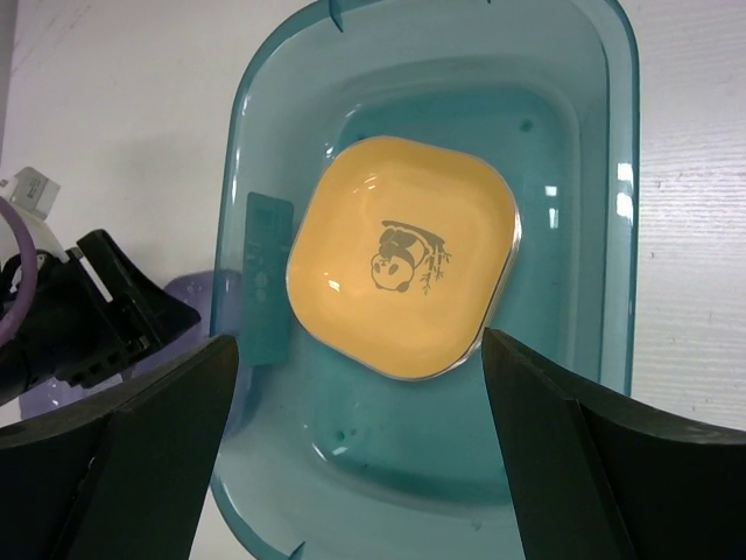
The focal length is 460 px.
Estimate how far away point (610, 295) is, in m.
0.230
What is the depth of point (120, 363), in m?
0.321
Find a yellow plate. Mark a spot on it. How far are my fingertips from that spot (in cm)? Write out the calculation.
Where the fingertips would meet: pixel (359, 343), depth ≈ 14.9 cm
Yellow plate: pixel (405, 247), depth ≈ 32.5 cm
Forward = object depth - fingertip depth = 32.5 - 14.9 = 17.6 cm
Right of the fingertips ≈ 2.6 cm
Down from the fingertips ≈ -4.4 cm
Straight-line distance = √(forward² + right² + down²) = √(17.6² + 2.6² + (-4.4)²) = 18.3 cm
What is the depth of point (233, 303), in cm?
31.5
